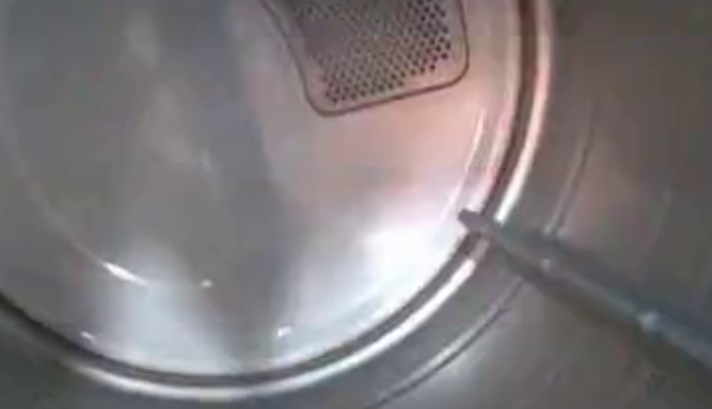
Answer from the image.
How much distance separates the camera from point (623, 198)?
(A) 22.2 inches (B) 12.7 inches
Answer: (A) 22.2 inches
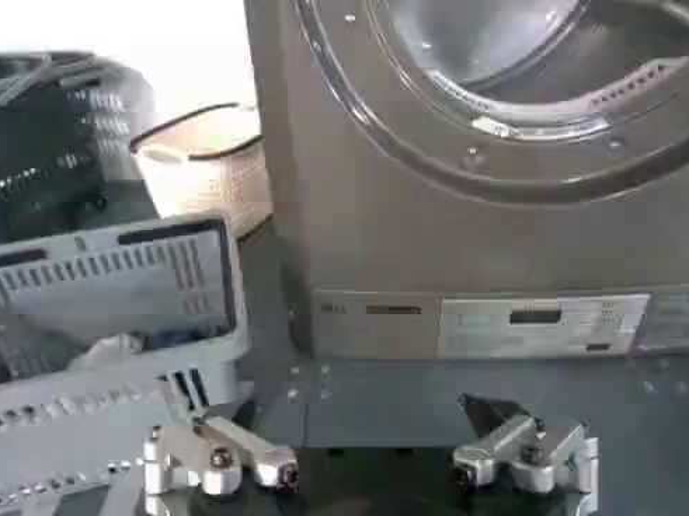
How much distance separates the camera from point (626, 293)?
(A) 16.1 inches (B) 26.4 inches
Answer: (A) 16.1 inches
